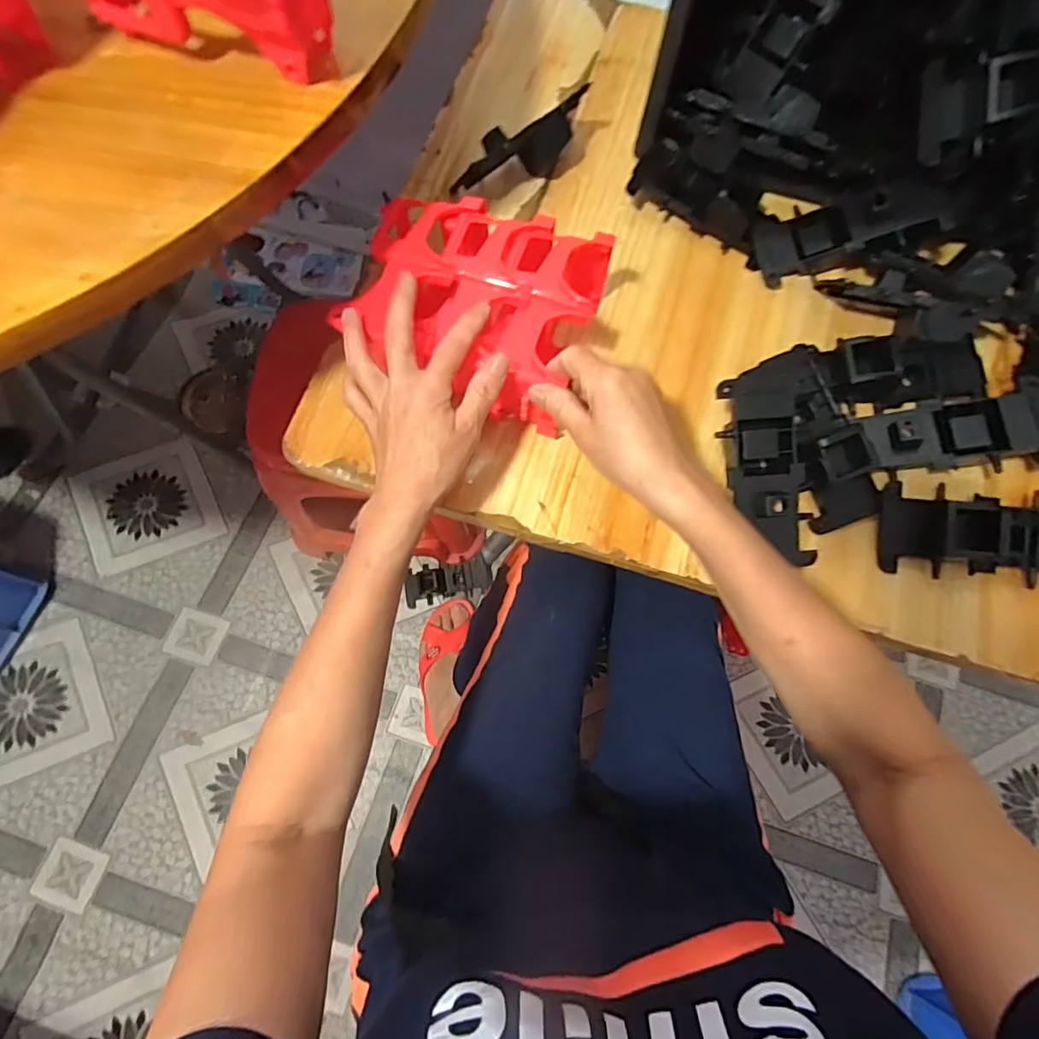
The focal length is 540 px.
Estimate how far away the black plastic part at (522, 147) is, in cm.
50.6
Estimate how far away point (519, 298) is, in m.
0.405
